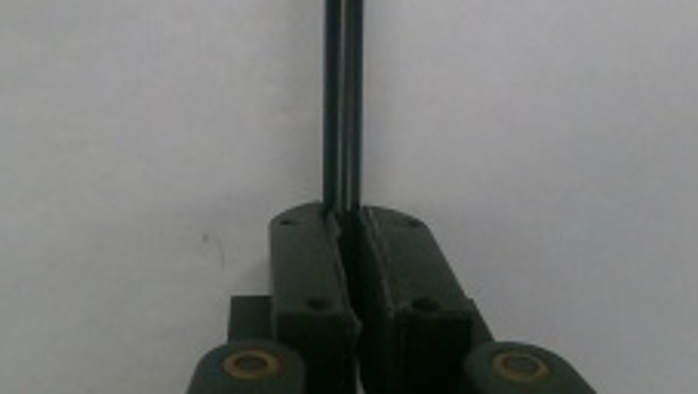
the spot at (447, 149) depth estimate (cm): 12.0
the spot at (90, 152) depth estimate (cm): 11.3
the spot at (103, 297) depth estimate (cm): 11.2
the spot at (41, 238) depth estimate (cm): 11.1
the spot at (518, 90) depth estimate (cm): 12.2
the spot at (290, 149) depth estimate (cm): 11.7
